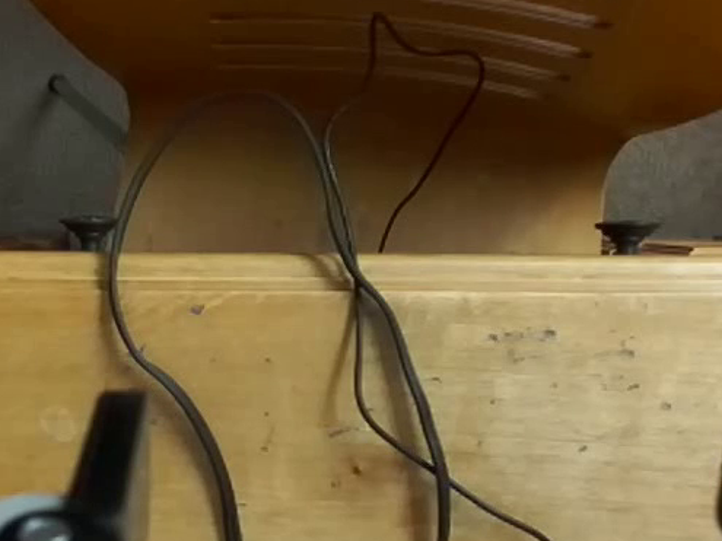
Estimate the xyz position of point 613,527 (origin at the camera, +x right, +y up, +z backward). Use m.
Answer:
(0.104, -0.108, -0.461)

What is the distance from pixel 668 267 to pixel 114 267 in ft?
0.75

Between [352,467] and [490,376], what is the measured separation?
0.07m

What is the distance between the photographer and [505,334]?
1.485 ft

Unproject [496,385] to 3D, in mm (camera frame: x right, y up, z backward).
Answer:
(55, -48, -453)

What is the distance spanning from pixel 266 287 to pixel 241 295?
11 mm

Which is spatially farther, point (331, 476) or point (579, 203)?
point (579, 203)

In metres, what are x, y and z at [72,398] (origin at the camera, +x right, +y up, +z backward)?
(-0.121, -0.054, -0.434)

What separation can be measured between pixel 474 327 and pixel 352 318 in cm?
5.1

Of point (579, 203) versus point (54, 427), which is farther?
point (579, 203)

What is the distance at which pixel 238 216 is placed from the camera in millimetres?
669

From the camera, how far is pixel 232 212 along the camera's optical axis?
26.36 inches

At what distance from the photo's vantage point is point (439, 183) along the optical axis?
685 millimetres

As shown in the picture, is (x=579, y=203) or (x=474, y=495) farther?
(x=579, y=203)

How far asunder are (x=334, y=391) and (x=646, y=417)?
0.13 meters

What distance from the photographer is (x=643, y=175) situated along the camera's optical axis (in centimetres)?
131.8

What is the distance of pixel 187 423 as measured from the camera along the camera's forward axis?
1.447 ft

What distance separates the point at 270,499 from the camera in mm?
445

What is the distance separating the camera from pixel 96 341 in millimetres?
435

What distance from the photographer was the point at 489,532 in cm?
45.6

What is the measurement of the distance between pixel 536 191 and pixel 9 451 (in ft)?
1.25
